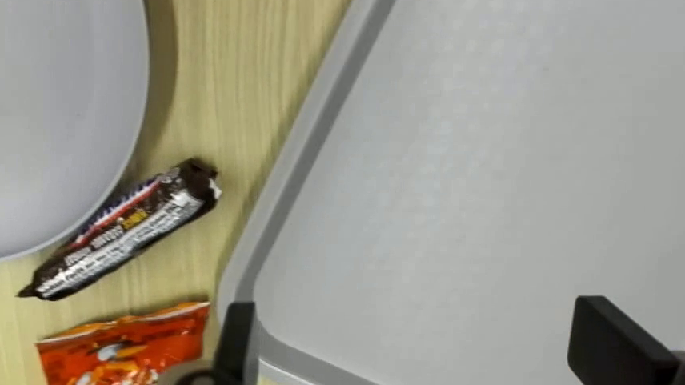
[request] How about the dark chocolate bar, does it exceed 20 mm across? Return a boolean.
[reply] True
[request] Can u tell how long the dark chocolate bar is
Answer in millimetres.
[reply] 139 mm
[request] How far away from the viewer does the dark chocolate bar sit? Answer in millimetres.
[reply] 333 mm
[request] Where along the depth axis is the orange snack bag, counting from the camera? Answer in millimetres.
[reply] 354 mm
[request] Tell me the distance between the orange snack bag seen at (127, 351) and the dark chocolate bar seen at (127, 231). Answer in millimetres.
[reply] 75 mm
